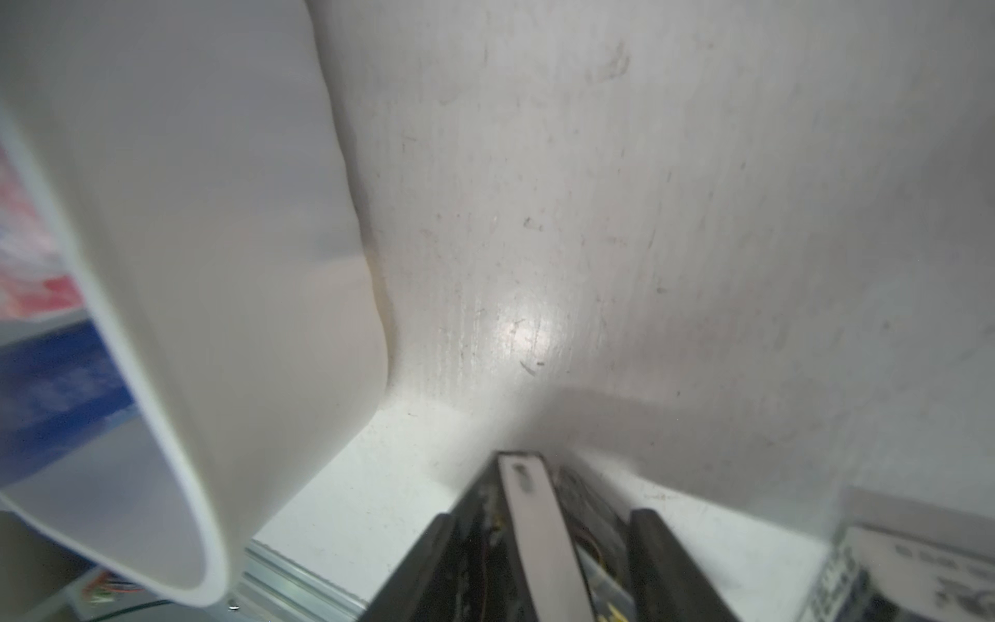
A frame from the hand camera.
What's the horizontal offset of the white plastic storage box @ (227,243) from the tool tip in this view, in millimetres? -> 58 millimetres to the left.
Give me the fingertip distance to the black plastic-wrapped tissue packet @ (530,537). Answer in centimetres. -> 2.2 centimetres.
